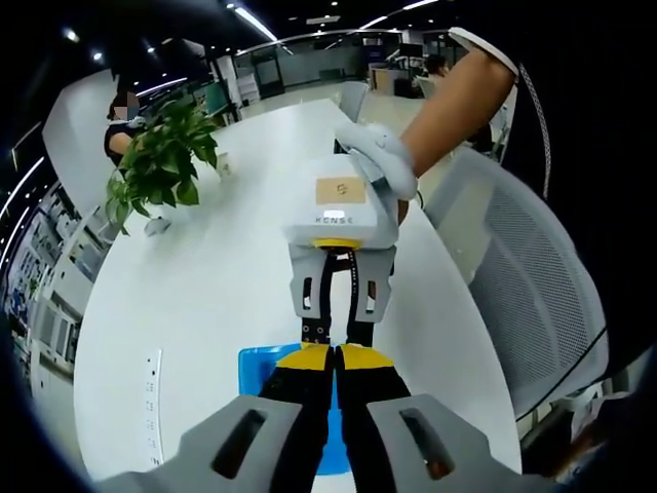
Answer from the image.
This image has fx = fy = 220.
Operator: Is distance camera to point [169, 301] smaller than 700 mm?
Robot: yes
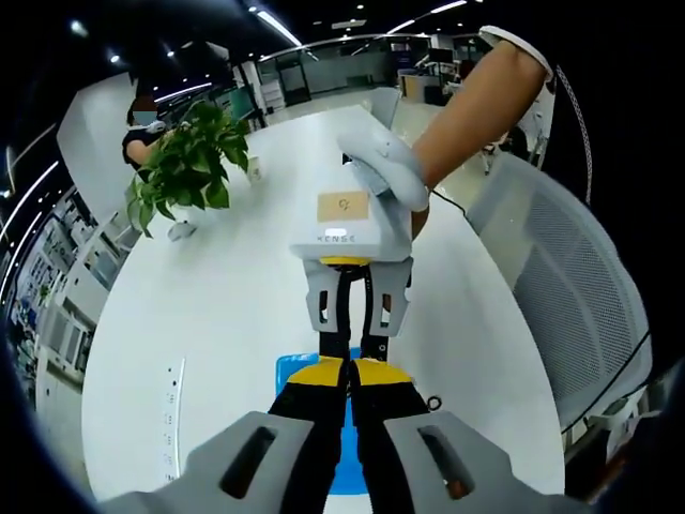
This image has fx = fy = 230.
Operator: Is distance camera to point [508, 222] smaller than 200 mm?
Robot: no
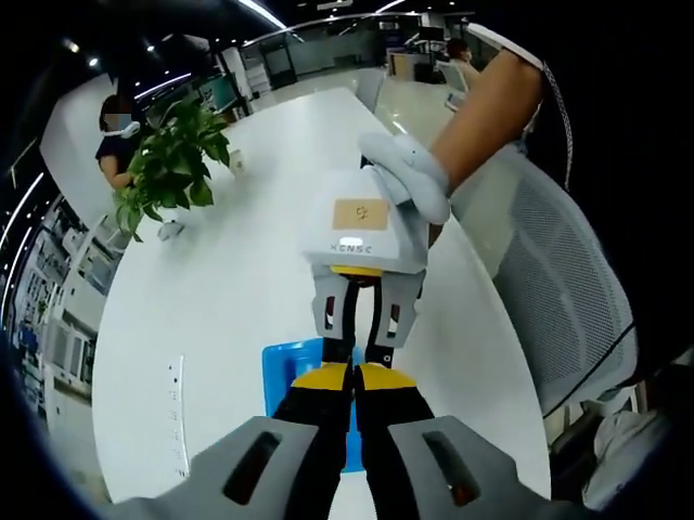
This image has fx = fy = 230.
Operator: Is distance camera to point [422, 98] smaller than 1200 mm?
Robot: no
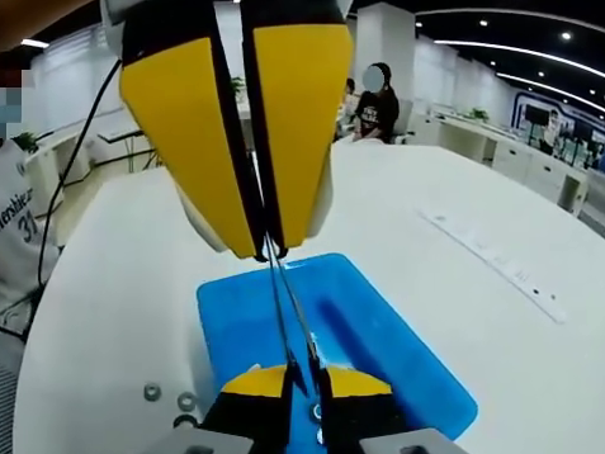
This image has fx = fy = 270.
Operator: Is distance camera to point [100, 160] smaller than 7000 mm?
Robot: yes
